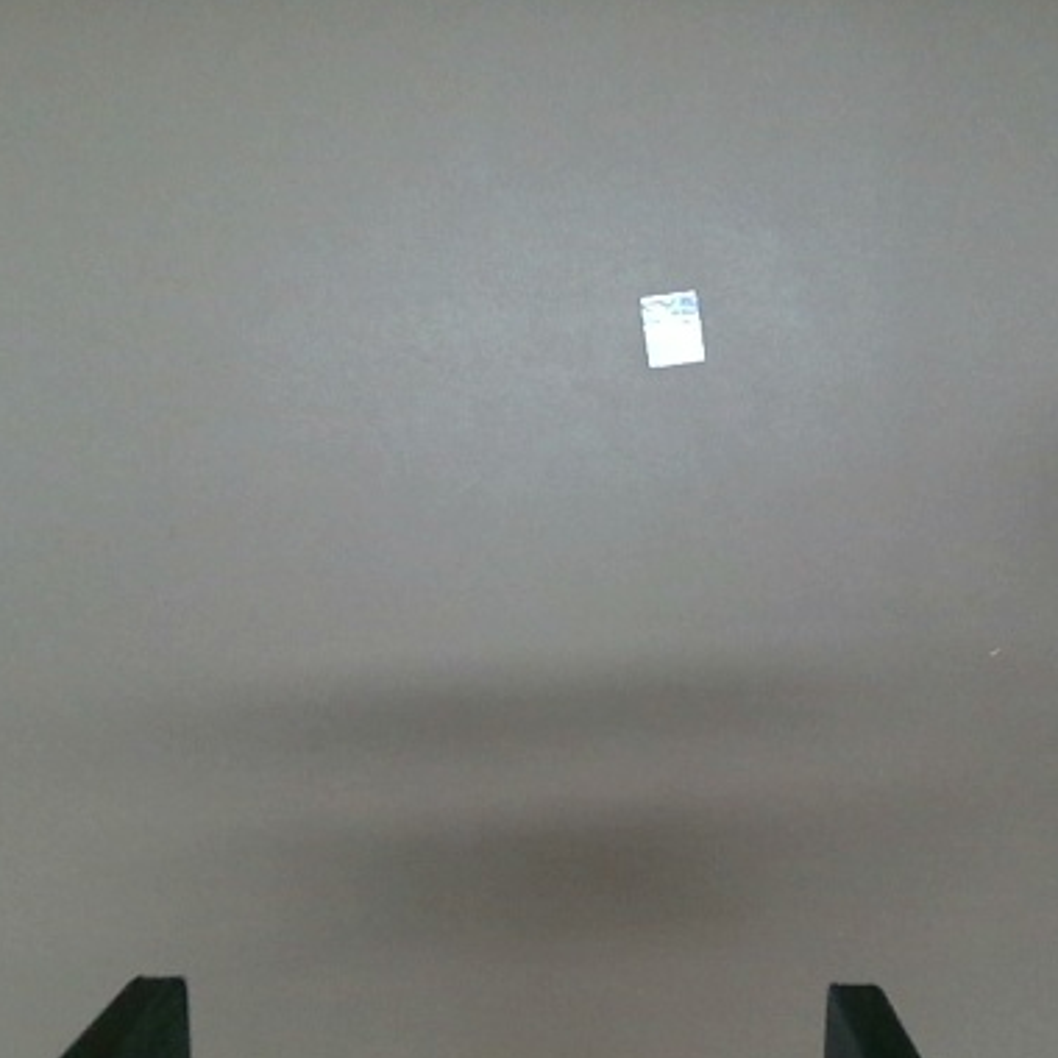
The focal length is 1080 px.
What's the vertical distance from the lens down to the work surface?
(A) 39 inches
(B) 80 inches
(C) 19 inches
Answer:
(C) 19 inches
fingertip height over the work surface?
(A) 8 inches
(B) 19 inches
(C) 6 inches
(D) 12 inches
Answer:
(D) 12 inches
